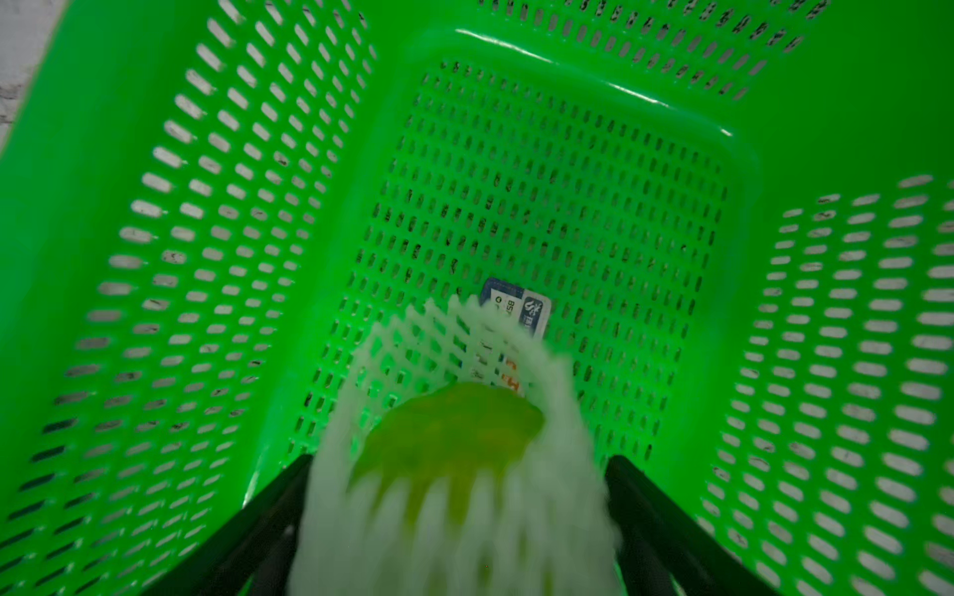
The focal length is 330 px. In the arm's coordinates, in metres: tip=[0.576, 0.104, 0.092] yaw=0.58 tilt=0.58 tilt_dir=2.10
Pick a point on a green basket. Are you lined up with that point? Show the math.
Green basket: at (270, 172)
Going straight down, the gripper lands at: (462, 420)
Gap right in the picture ~ -0.075 m
Gap up in the picture ~ 0.094 m
Picture right, in the arm's axes = (cos(yaw), sin(yaw)) = (cos(0.58), sin(0.58)) = (0.836, 0.548)
Picture up, in the arm's axes = (-sin(yaw), cos(yaw)) = (-0.548, 0.836)
Move = gap right * picture right + gap up * picture up = -0.075 * (0.836, 0.548) + 0.094 * (-0.548, 0.836) = (-0.114, 0.037) m
New position = tip + move = (0.576, 0.104) + (-0.114, 0.037) = (0.462, 0.141) m
Distance to move = sqrt((-0.114)**2 + 0.037**2) = 0.120 m
Lined up (within 0.02 m)? 0.120 >= 0.02, so no
